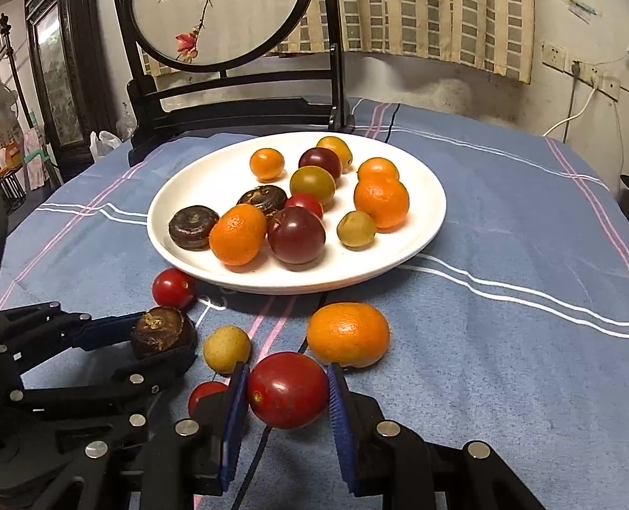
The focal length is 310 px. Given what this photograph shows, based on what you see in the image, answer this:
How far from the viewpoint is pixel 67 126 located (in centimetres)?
117.9

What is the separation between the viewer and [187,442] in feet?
0.21

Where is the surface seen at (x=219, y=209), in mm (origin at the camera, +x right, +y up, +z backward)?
(-90, 45, -281)

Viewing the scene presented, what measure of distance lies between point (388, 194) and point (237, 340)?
0.488ft

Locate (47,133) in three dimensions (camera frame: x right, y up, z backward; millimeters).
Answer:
(-1553, 809, -1203)

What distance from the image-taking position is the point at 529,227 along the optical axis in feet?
0.82

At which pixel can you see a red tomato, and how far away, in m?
[287,390], 0.100 m

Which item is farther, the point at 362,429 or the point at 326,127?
the point at 326,127

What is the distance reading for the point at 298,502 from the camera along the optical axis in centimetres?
10.5

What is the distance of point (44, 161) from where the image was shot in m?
1.22

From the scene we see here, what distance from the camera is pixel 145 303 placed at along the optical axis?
0.20 metres

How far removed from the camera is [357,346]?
0.460 ft

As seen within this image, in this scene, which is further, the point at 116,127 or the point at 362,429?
the point at 116,127

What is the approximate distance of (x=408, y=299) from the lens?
7.62 inches

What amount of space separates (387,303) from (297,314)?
0.06 metres

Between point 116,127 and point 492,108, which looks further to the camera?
point 116,127

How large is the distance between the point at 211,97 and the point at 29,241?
1071mm

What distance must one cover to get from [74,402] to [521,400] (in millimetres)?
225
